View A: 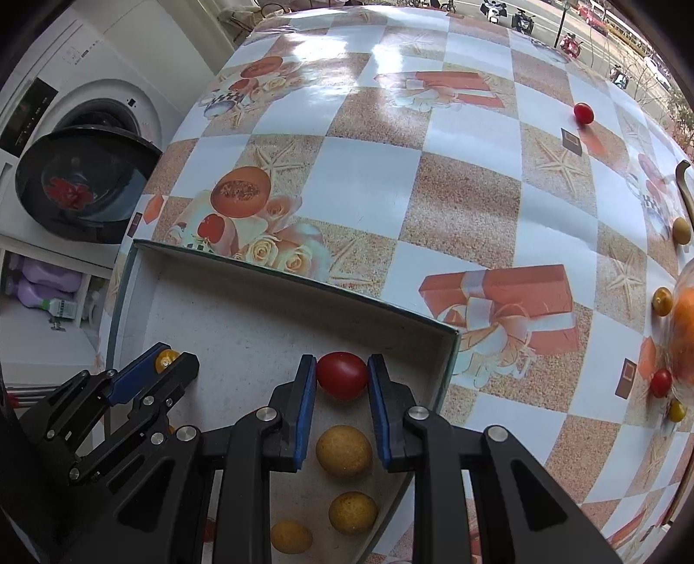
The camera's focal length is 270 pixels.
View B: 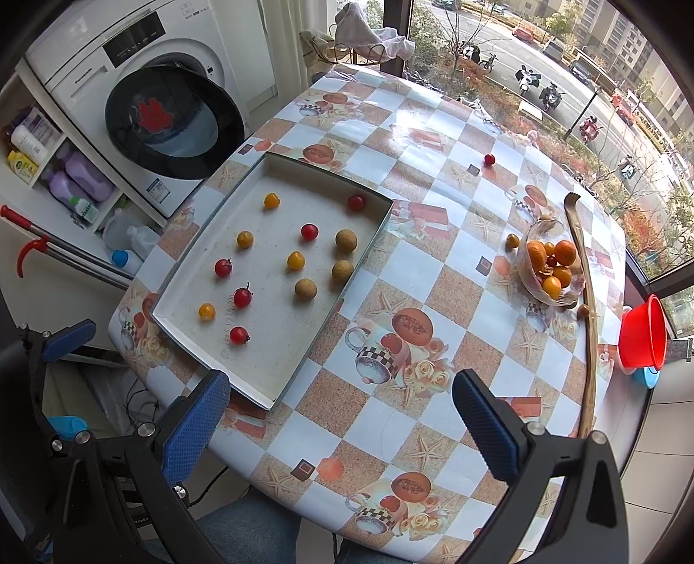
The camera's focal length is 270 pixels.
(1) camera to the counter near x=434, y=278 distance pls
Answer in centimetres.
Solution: 32.3 cm.
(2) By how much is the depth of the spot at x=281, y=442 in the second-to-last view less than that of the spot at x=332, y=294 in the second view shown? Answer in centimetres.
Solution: 25.0 cm.
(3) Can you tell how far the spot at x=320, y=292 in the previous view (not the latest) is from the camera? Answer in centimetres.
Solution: 11.5 cm.
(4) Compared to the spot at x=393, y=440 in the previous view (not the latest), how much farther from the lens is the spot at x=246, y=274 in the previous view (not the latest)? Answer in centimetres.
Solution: 6.3 cm.
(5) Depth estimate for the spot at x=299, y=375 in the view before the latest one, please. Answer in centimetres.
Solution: 9.9 cm.
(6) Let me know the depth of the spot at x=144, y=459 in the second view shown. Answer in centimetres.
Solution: 5.3 cm.
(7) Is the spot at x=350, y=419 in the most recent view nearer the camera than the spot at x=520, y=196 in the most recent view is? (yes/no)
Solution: Yes.
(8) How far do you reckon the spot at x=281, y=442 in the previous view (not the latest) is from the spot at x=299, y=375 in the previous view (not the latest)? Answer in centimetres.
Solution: 3.4 cm.
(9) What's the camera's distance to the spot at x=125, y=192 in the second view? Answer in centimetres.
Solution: 70.4 cm.
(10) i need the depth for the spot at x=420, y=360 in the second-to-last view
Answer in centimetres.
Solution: 12.5 cm.
